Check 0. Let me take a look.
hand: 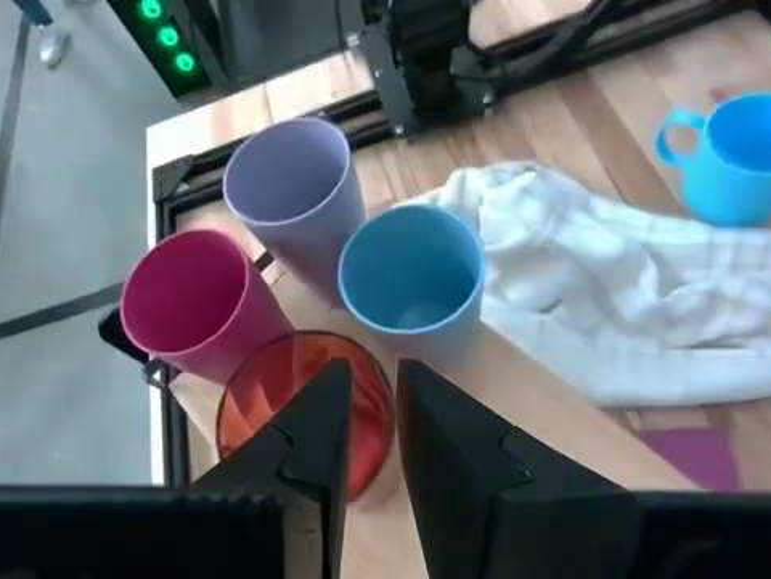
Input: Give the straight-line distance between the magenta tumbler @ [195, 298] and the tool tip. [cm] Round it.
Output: 23
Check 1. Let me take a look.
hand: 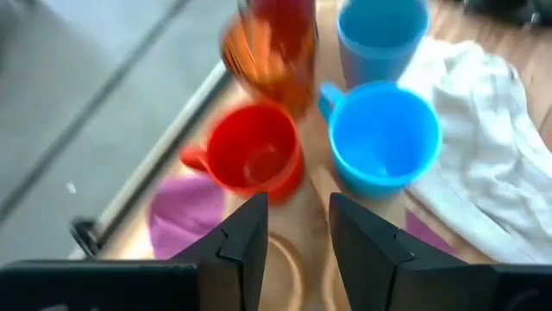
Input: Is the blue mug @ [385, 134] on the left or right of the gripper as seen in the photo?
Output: right
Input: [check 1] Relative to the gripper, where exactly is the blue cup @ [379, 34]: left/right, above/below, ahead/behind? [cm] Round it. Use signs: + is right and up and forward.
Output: 9, 8, 21
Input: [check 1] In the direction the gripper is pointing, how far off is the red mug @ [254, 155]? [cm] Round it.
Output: 19
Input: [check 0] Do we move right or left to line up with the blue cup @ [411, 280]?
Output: right
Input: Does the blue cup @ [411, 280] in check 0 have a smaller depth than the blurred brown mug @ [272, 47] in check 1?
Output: no
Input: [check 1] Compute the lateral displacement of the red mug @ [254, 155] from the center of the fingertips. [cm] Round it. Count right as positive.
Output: -4
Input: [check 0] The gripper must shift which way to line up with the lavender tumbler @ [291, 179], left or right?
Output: left
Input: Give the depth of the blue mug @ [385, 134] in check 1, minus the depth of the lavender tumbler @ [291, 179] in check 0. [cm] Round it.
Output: -6
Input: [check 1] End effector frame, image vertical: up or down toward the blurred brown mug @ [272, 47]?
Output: up
